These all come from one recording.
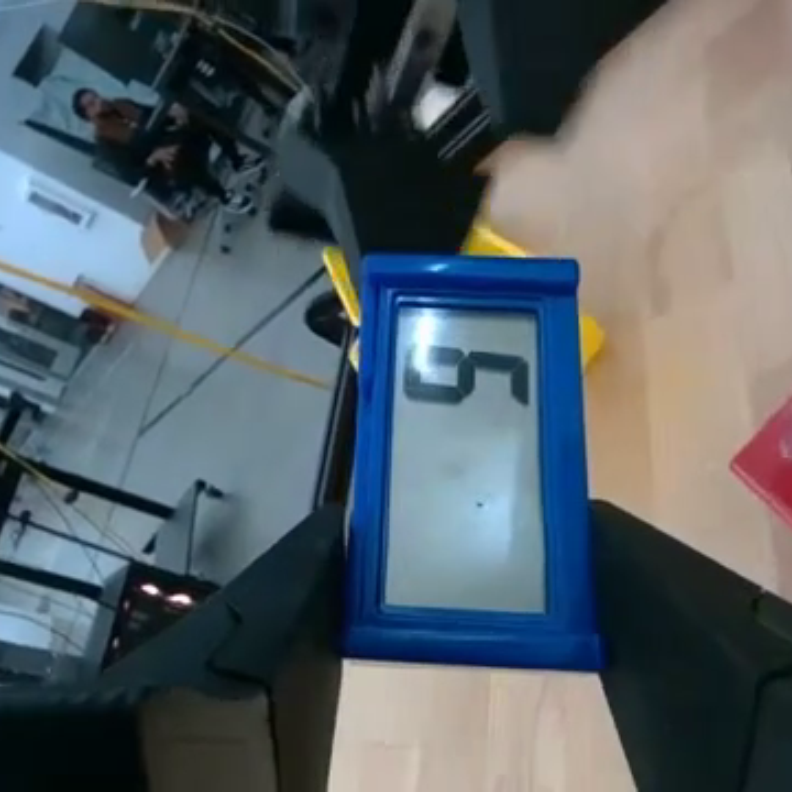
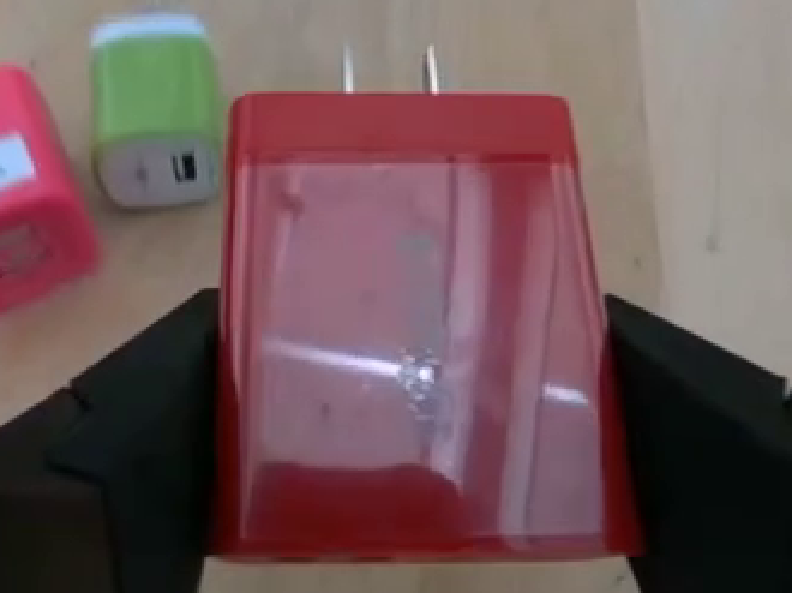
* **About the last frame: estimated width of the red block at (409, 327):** 4 cm
